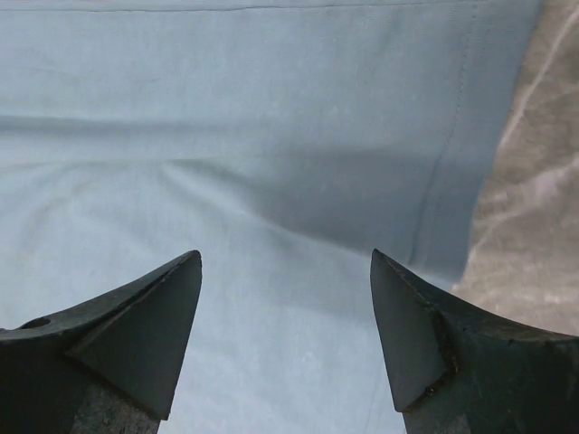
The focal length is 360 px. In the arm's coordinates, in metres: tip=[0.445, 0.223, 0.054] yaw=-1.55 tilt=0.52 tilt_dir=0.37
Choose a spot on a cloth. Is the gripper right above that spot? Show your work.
Cloth: at (284, 137)
Going straight down, the gripper lands at: (301, 223)
Error right in the picture ≈ -0.008 m
Error up in the picture ≈ 0.044 m
Picture right, in the arm's axes = (cos(yaw), sin(yaw)) = (cos(-1.55), sin(-1.55)) = (0.021, -1.000)
Picture up, in the arm's axes = (-sin(yaw), cos(yaw)) = (1.000, 0.021)
Move = error right × picture right + error up × picture up = -0.008 × (0.021, -1.000) + 0.044 × (1.000, 0.021) = (0.044, 0.009) m
Target = tip + move = (0.445, 0.223) + (0.044, 0.009) = (0.489, 0.232) m
Length of the move = √(0.044² + 0.009²) = 0.045 m
Lined up (within 0.02 m)? 0.045 ≥ 0.02, so no
